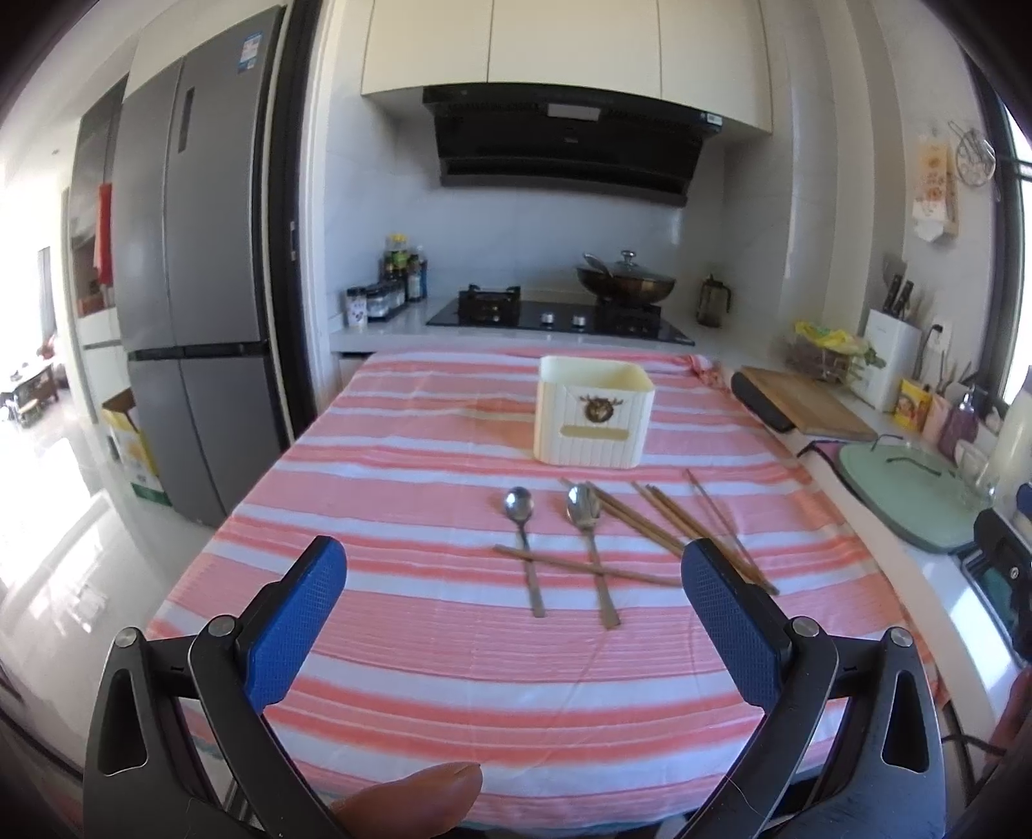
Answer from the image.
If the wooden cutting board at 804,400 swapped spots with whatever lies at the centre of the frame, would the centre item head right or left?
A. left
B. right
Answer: B. right
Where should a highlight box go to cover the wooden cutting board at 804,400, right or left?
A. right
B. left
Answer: A. right
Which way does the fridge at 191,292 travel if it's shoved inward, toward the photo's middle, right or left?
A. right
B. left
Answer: A. right
